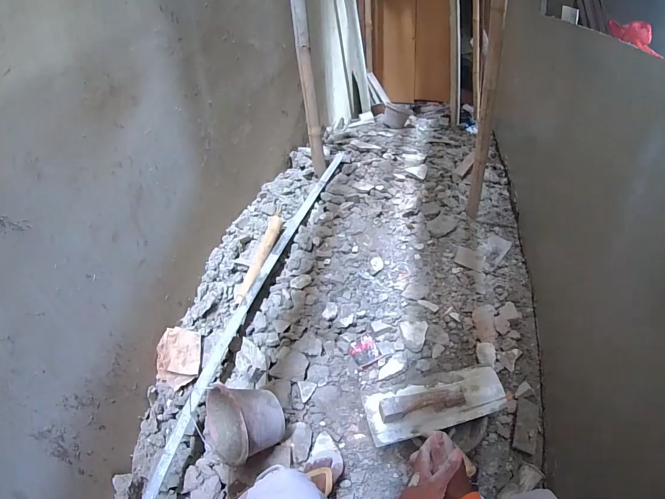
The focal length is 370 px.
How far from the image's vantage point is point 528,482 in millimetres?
750

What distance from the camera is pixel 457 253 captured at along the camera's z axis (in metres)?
1.53

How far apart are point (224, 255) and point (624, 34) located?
94.32 inches

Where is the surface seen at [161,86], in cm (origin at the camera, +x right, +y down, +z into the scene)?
(-55.8, -53.8, 100.1)

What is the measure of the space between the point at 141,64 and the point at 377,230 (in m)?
1.17

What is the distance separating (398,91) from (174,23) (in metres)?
3.07

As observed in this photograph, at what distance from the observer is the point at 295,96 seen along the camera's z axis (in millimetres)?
2013

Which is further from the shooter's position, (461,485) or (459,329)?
(459,329)

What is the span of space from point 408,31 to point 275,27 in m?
2.53

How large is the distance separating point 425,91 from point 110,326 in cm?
382.3

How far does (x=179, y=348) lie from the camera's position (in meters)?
1.10

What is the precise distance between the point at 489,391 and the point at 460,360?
25.0 cm

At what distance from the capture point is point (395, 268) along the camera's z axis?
1449mm

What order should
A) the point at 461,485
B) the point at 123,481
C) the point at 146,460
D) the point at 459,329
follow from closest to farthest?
the point at 461,485 < the point at 123,481 < the point at 146,460 < the point at 459,329

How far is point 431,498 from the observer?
14.66 inches

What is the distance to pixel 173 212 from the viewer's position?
1.15 metres

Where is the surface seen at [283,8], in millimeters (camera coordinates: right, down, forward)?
(-289, -1277, 1607)

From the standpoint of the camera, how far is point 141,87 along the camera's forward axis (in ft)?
2.98

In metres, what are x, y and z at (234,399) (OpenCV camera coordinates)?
(-0.244, 0.355, 0.806)

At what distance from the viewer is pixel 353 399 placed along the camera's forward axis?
40.74 inches

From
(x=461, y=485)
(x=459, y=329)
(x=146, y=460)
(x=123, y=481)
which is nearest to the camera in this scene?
(x=461, y=485)

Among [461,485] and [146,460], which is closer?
[461,485]
